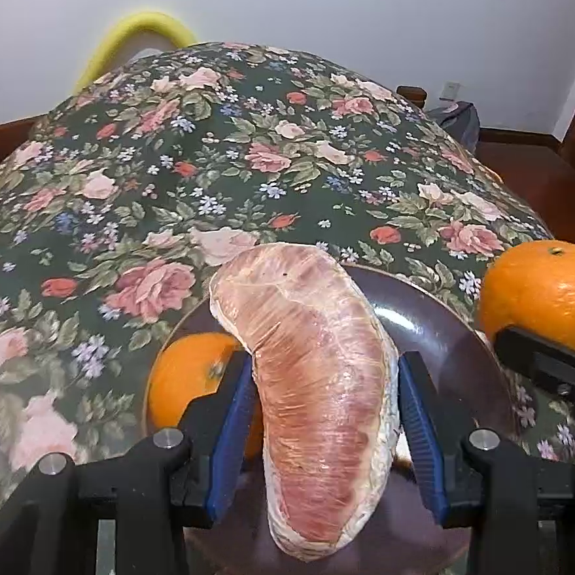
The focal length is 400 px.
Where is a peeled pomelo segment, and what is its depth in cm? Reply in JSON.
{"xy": [318, 345], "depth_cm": 11.0}
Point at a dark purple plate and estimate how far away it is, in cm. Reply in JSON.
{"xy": [398, 549], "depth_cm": 15.2}
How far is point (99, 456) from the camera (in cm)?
16.0
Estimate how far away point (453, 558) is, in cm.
14.1
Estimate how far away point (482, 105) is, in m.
1.762
